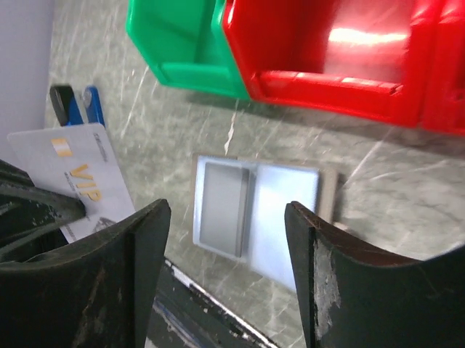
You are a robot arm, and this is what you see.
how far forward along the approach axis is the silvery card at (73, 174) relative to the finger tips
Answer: 2.2 centimeters.
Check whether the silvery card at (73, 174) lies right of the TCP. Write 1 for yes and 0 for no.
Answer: 0
